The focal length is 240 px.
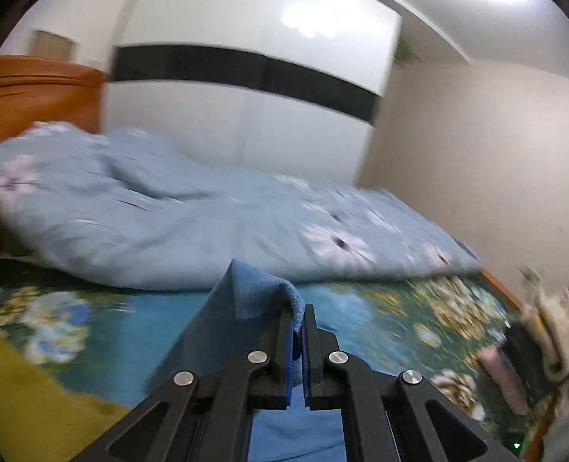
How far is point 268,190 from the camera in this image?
102.6 cm

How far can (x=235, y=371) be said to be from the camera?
0.215ft

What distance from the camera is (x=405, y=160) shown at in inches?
107.58

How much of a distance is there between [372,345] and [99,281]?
23.65 inches

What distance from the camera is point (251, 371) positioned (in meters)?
0.066

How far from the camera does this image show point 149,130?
1.050 meters

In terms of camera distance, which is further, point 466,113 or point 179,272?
point 466,113

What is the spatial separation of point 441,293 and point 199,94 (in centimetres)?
171.0

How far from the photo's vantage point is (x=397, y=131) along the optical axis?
284.6 cm

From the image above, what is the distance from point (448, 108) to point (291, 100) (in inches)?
77.72

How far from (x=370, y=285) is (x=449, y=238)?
0.743 meters

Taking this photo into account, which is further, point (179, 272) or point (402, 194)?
point (402, 194)

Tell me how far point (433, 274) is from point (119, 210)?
3.385ft

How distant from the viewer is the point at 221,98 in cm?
138.5

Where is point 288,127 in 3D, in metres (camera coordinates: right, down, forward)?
(0.022, -0.758, 1.625)

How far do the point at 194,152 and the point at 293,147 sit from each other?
72.2cm

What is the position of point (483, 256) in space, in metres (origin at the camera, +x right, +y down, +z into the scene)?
(1.888, 0.203, 1.673)

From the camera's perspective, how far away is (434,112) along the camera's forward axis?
2217 millimetres

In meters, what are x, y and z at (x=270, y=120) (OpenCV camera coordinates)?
(-0.105, -0.791, 1.564)

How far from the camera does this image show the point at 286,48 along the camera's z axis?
4.335 ft

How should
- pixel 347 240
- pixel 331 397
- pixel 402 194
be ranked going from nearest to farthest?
1. pixel 331 397
2. pixel 347 240
3. pixel 402 194

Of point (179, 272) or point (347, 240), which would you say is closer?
point (179, 272)

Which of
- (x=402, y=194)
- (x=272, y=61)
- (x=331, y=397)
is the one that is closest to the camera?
(x=331, y=397)
